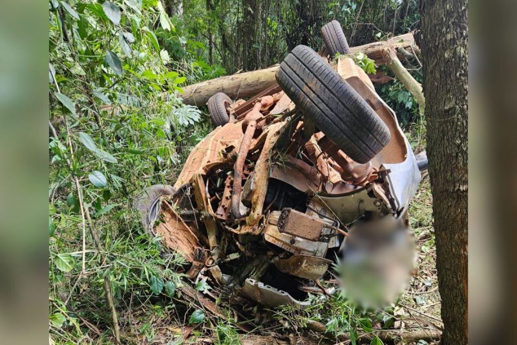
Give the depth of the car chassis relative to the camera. Approx. 2.57 meters.
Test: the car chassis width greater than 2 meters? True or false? False.
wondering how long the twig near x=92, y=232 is Approx. 1.44 meters.
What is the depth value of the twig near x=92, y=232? Approx. 2.15 meters.
